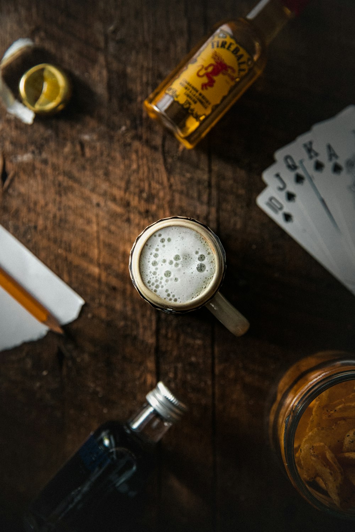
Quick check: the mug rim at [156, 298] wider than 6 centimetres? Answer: no
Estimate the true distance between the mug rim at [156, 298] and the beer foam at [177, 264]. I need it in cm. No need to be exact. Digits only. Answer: 2
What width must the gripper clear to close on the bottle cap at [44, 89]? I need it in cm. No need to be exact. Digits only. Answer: 3
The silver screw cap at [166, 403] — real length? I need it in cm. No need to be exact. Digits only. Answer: 2
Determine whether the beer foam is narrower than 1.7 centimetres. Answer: no
